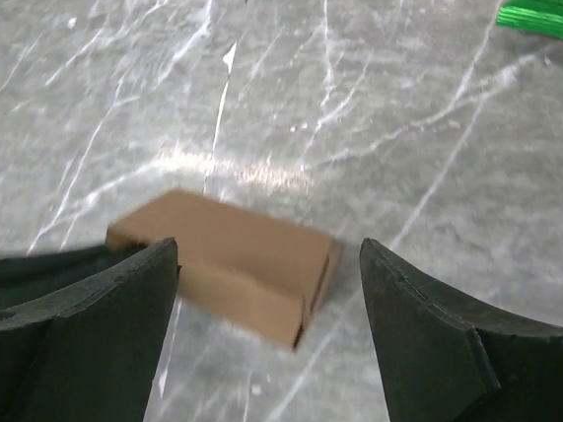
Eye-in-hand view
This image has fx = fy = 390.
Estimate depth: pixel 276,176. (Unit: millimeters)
337 mm.
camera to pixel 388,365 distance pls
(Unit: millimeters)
113 mm.
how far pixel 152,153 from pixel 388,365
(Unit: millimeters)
308 mm.
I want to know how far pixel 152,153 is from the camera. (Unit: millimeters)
362 mm.
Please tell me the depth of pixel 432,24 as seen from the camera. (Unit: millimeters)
315 mm.
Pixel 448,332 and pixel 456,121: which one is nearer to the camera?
Pixel 448,332.
